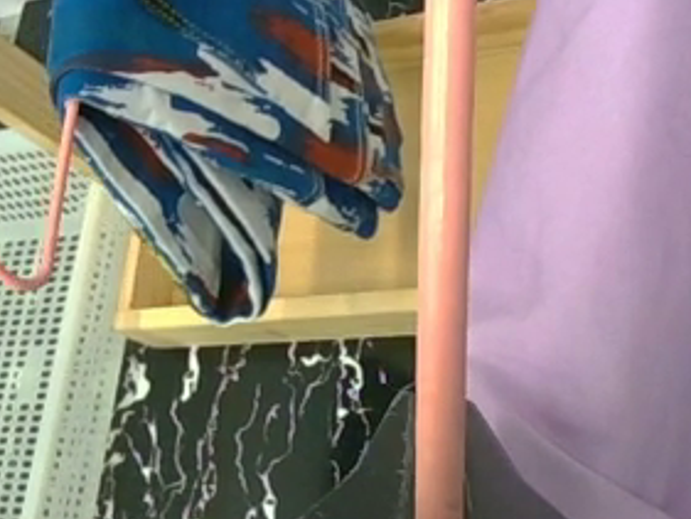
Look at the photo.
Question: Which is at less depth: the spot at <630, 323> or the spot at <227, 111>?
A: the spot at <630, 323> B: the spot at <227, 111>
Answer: A: the spot at <630, 323>

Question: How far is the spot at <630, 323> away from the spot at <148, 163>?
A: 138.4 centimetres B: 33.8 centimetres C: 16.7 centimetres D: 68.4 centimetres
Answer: B: 33.8 centimetres

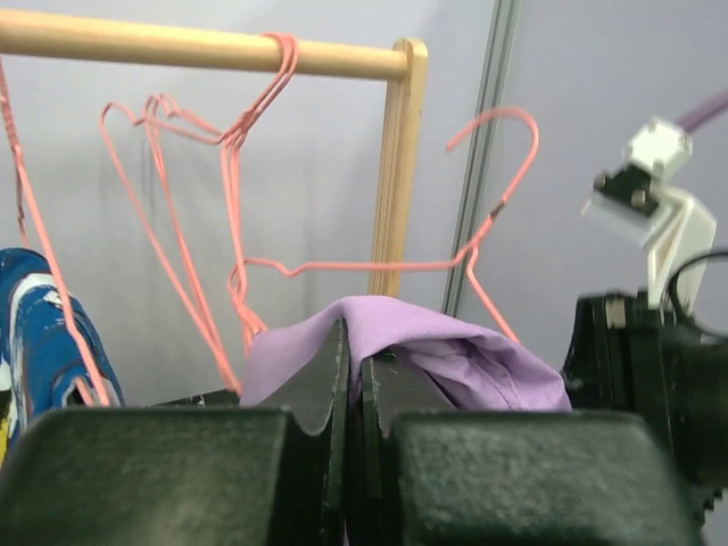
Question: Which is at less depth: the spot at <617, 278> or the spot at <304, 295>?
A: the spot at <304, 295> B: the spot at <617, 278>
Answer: B: the spot at <617, 278>

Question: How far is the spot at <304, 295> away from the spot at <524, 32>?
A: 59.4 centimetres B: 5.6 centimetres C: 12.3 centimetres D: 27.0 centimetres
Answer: A: 59.4 centimetres

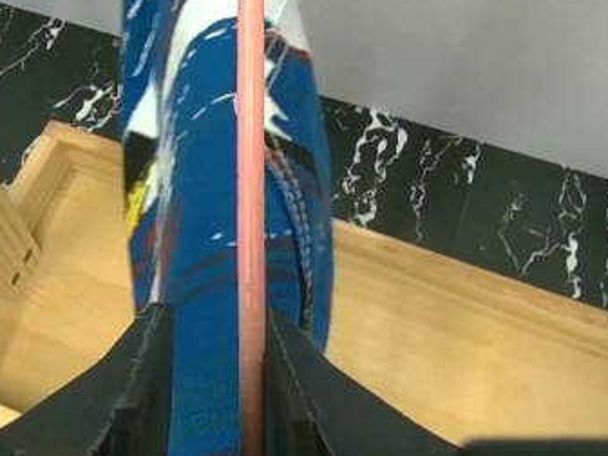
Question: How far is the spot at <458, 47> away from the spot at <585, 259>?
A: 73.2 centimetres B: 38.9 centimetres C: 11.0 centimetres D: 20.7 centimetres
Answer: D: 20.7 centimetres

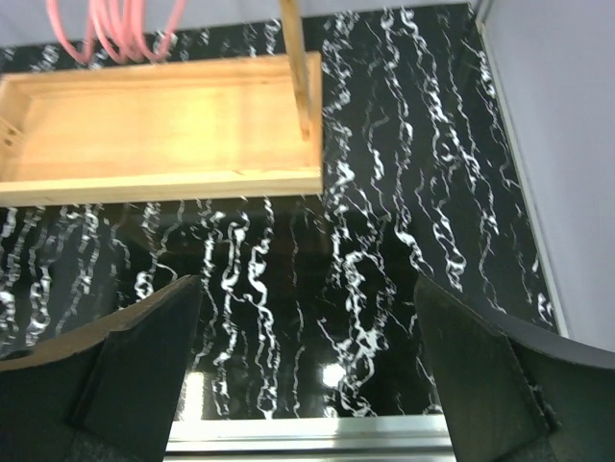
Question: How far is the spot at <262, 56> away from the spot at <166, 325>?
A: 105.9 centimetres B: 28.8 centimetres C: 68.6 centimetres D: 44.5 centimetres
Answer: C: 68.6 centimetres

